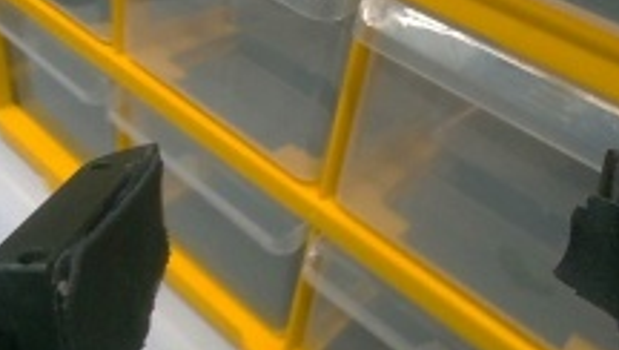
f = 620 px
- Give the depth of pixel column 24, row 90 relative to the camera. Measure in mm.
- That's 367 mm.
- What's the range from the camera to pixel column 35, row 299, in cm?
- 6.7 cm, roughly.
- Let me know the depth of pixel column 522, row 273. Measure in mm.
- I'd estimate 180 mm.
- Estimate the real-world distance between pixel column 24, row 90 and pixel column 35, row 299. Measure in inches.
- That's roughly 13.3 in.
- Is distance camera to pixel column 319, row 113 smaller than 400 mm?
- Yes.
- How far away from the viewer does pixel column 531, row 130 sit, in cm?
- Estimated at 14.7 cm.
